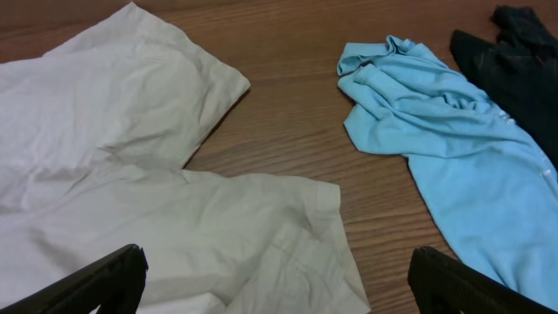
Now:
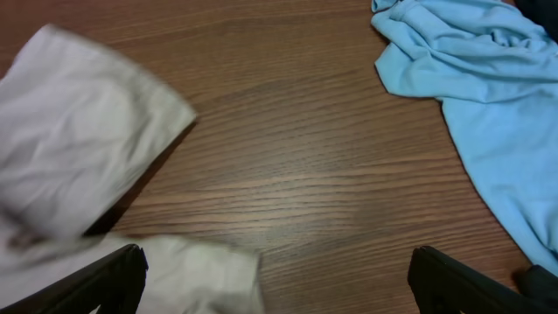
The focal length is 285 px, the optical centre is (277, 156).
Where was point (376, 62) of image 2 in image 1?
[345, 122]
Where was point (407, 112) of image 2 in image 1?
[376, 169]
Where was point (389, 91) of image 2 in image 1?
[359, 149]
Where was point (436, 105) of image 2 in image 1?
[403, 161]
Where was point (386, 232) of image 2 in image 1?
[366, 292]
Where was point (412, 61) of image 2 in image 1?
[377, 121]
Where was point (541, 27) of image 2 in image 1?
[484, 91]
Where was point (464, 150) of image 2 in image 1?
[432, 203]
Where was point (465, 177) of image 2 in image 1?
[436, 230]
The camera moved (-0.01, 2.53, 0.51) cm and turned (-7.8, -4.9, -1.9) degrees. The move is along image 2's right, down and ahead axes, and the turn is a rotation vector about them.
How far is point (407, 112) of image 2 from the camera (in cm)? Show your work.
Same point in image 1: (376, 169)
Lens distortion: small
Without the rotation = (376, 169) rotated by (7.8, 4.9, 1.9) degrees = (405, 134)
Shift in y = 134 − 112 = 22 px
Pixels from centre = 134 − 156 = -22 px
Depth = (focal length × move down − pixels from centre × move ahead) / shift = (285 × 2.53 − (-22) × 0.51) / 22 = (721.05 − (-11.22)) / 22 = 732.27 / 22 = 33.3 cm
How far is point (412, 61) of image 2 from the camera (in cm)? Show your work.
Same point in image 1: (377, 121)
Lens distortion: small
Without the rotation = (377, 121) rotated by (7.8, 4.9, 1.9) degrees = (410, 83)
Shift in y = 83 − 61 = 22 px
Pixels from centre = 83 − 156 = -73 px
Depth = (focal length × move down − pixels from centre × move ahead) / shift = (285 × 2.53 − (-73) × 0.51) / 22 = (721.05 − (-37.23)) / 22 = 758.28 / 22 = 34.5 cm
